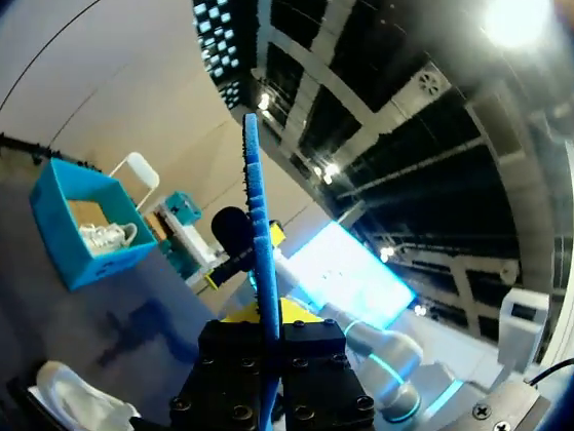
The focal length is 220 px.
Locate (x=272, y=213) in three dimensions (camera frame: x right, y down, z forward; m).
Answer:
(-0.157, -0.017, 2.375)

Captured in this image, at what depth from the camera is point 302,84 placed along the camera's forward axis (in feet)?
15.808

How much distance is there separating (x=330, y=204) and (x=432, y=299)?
4.938 m

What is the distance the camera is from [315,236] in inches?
78.73

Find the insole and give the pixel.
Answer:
[260,232]

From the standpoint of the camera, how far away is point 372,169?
523.7 cm

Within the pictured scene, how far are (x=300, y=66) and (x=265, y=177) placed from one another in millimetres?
3758

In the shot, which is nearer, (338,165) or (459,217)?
(459,217)

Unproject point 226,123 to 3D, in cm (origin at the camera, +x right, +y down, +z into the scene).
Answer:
(-80.4, -124.7, 267.0)

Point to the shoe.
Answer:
(81, 407)

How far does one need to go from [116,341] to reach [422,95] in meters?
4.510

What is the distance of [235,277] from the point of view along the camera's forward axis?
220.3cm

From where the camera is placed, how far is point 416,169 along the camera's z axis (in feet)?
13.553

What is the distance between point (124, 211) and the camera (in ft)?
2.065

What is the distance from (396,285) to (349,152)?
178.49 inches

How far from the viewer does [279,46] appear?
4.250 metres

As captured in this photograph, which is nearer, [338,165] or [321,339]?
[321,339]

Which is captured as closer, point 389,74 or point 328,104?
point 389,74

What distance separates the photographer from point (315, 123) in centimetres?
560.4
